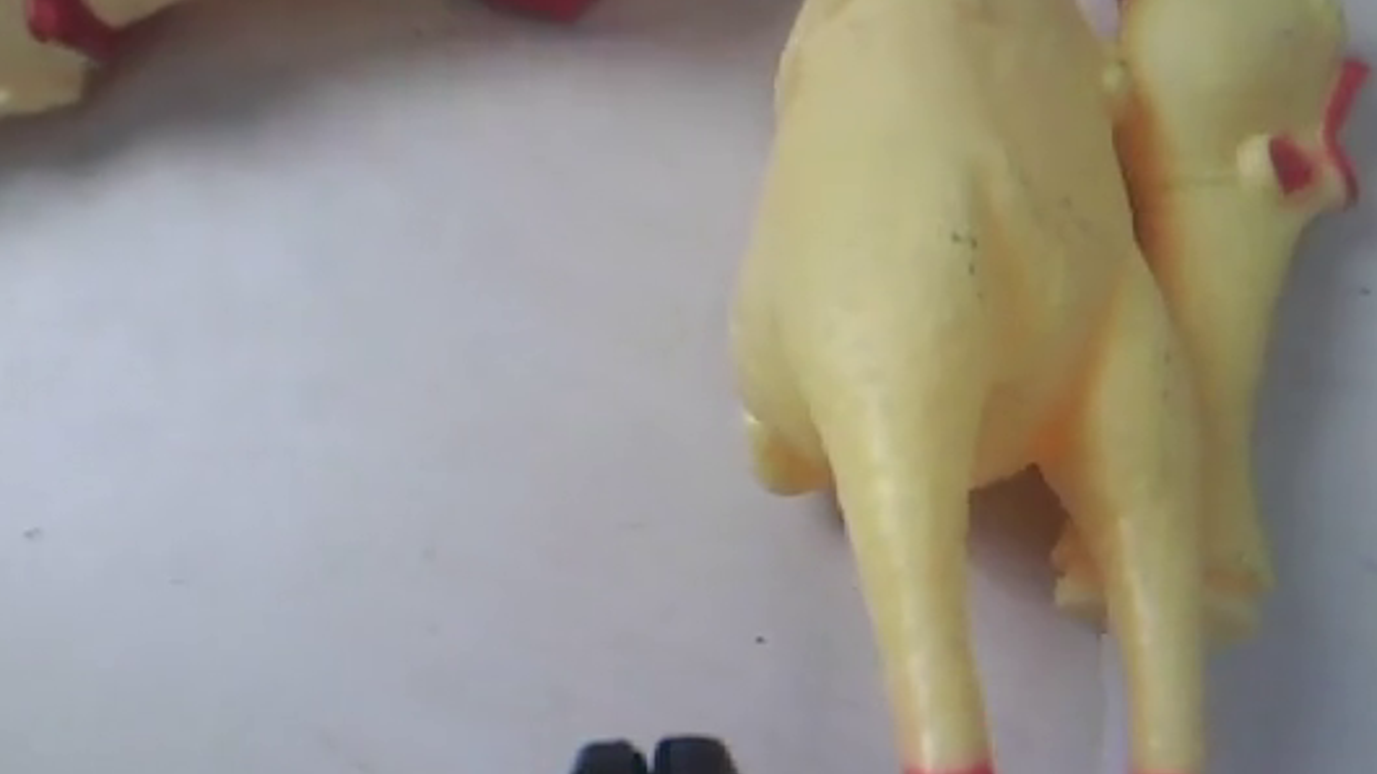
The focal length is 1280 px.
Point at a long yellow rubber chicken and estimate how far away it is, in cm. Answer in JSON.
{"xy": [957, 325], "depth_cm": 21.0}
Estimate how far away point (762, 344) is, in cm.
23.9
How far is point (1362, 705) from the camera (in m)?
0.28
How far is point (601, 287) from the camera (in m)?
0.31
